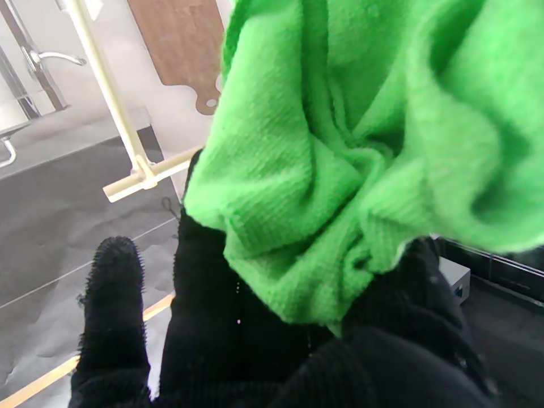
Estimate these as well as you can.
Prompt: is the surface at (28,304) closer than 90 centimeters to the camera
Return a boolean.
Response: True

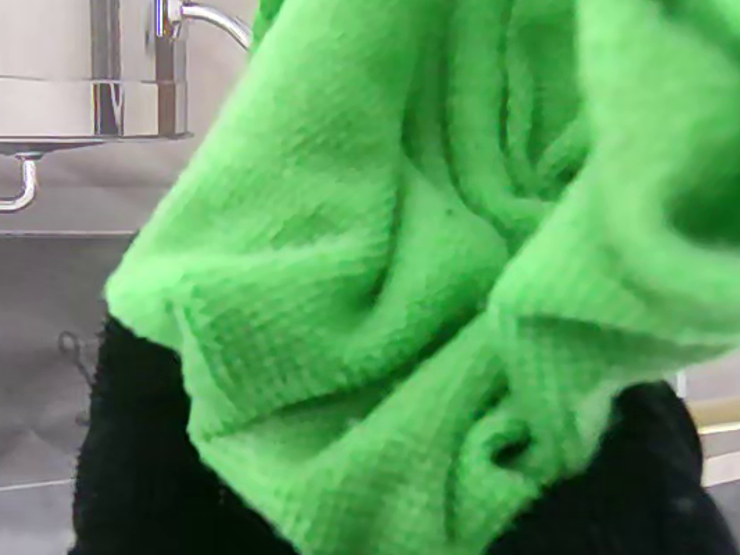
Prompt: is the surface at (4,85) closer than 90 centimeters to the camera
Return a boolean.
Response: True

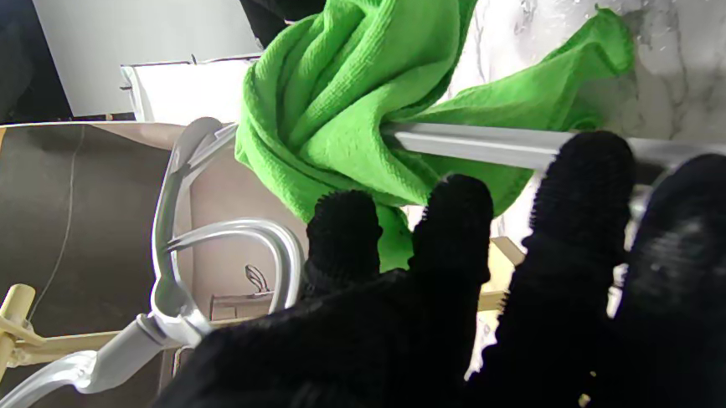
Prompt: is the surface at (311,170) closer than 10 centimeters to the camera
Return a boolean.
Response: False

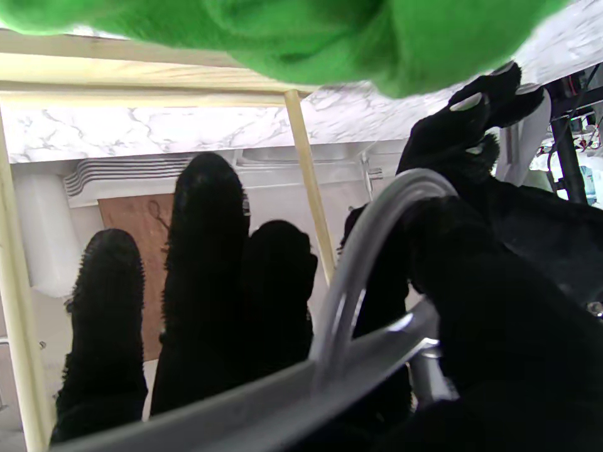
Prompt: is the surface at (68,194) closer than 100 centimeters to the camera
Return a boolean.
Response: True

